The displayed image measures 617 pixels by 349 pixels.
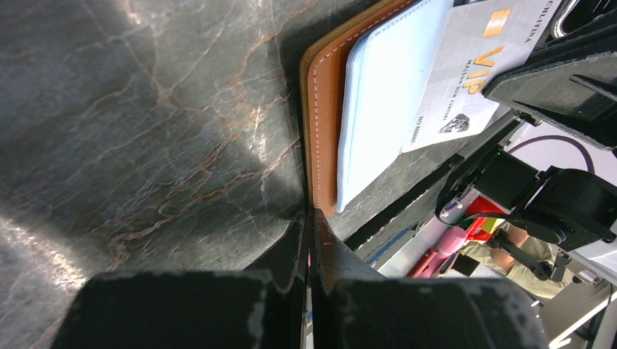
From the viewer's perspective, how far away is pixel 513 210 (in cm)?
39.4

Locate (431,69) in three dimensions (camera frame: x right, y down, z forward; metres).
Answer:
(0.051, -0.046, 0.135)

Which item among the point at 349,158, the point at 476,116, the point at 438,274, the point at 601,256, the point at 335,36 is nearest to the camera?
the point at 335,36

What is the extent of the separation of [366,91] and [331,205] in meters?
0.066

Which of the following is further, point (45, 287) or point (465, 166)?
point (465, 166)

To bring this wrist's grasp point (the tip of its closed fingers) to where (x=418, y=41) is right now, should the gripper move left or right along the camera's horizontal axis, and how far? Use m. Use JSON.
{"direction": "right", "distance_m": 0.039}

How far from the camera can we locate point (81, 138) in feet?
0.200

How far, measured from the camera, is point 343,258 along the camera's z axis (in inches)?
3.40

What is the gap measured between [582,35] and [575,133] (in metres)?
0.050

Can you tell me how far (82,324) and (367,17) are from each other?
9.3cm

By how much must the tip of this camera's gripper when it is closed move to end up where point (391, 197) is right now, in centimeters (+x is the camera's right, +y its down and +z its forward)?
(6.3, -0.2, 9.6)

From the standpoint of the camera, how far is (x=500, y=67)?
0.151 metres

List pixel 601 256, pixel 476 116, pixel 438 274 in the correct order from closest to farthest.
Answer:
pixel 476 116
pixel 601 256
pixel 438 274

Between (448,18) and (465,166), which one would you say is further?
(465,166)

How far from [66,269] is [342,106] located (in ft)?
0.291

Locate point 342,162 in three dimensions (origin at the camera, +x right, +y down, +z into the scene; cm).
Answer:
(1.1, -0.5, 12.4)

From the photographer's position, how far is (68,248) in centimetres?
7.3

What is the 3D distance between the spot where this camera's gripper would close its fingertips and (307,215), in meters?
0.015

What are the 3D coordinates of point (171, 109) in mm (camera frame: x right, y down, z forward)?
(-32, -15, 71)

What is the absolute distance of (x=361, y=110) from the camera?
10.9 centimetres

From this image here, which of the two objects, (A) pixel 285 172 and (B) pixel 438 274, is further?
(B) pixel 438 274

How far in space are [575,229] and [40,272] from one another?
1.433ft

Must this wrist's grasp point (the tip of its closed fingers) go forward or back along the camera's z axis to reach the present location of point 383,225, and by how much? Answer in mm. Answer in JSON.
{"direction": "forward", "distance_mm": 132}

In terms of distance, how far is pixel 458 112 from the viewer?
17.1cm

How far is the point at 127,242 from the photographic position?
0.085 metres

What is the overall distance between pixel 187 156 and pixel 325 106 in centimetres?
4.4

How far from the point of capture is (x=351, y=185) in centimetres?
14.5
